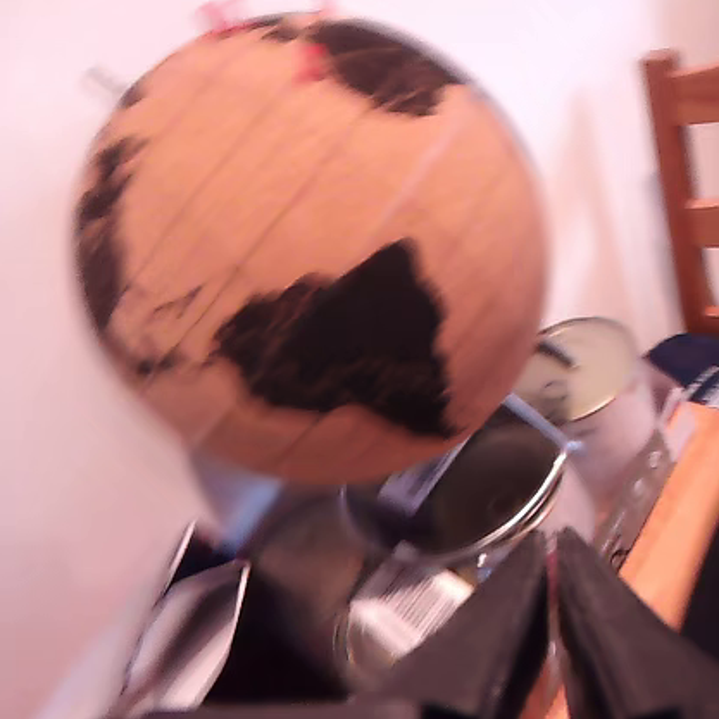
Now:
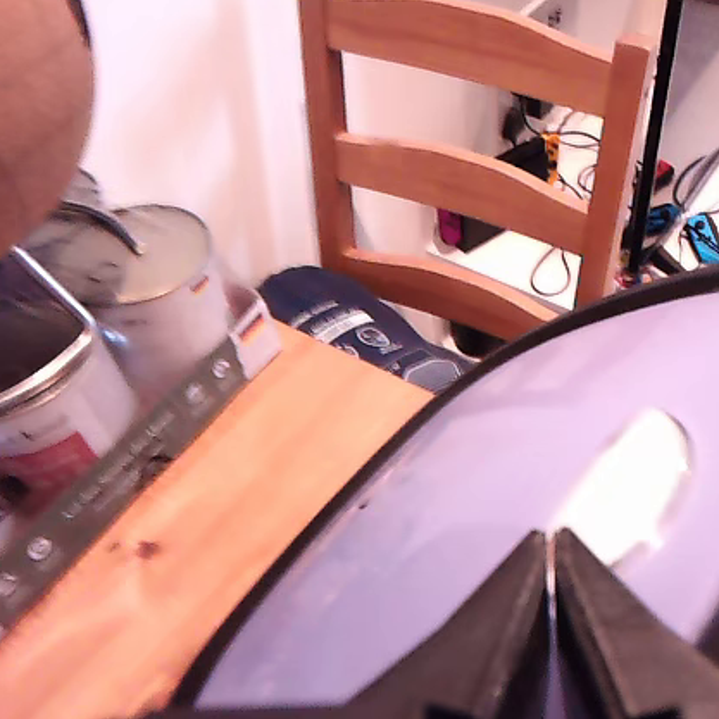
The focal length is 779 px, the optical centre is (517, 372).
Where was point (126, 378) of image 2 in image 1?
[584, 482]
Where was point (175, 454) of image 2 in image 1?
[629, 545]
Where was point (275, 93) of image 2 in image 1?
[622, 178]
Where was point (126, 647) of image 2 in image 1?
out of view
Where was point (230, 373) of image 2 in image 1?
[661, 460]
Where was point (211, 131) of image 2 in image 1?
[577, 230]
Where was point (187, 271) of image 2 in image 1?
[623, 378]
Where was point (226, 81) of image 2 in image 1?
[584, 181]
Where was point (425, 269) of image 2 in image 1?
out of view
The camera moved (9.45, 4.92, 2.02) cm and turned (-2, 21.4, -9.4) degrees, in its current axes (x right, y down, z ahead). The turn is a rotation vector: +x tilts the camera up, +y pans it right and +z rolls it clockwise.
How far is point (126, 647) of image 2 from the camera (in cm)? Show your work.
In image 1: out of view, so can't triangulate
Depth by eye ≈ 51.3 cm
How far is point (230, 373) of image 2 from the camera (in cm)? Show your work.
In image 1: (661, 460)
Lens distortion: small
Corrected for the turn = (661, 460) rotated by (2, -21.4, 9.4) degrees = (354, 431)
Disparity in x = 354 - 230 = 124 px
Pixels from centre = 354 - 517 = -163 px
Depth = (focal length × move right - pixels from centre × move ahead) / disparity = (779 × 9.45 - (-163) × 2.02) / 124 = (7361.55 - (-329.26)) / 124 = 7690.81 / 124 = 62.0 cm
